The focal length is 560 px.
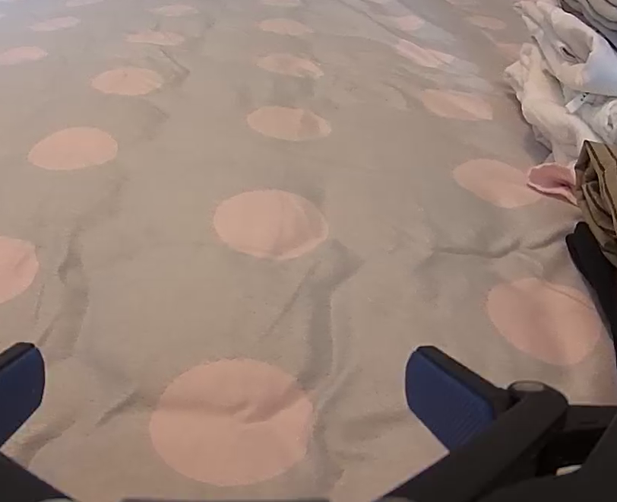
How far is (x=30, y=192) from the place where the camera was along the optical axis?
1.208 ft

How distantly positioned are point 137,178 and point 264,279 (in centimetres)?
14.1

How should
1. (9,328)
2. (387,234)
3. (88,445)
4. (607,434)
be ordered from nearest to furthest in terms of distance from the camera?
(607,434)
(88,445)
(9,328)
(387,234)

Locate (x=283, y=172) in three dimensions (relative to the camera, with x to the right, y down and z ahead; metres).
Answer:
(-0.018, -0.057, 0.413)

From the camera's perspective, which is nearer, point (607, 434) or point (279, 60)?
point (607, 434)

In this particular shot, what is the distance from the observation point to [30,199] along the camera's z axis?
0.361 metres

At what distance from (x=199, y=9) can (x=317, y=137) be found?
17.75 inches

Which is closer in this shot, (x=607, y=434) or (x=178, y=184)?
(x=607, y=434)

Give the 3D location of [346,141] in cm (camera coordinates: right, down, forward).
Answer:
(3.2, -8.8, 45.8)

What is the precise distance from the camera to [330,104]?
20.39 inches

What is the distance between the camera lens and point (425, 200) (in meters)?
0.396

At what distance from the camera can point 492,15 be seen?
0.865 metres

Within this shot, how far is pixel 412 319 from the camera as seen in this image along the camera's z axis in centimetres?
30.0

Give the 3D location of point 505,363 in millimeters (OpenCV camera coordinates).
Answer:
(102, 58, 277)

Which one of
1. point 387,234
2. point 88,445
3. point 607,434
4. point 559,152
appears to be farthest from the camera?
point 559,152

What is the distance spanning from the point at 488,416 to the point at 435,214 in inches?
11.37

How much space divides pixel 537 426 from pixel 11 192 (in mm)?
382

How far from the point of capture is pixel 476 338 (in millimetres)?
291

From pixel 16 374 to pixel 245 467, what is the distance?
0.463 ft

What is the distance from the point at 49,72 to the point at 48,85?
0.140 feet

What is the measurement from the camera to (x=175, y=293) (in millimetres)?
303

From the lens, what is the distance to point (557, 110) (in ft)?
1.349
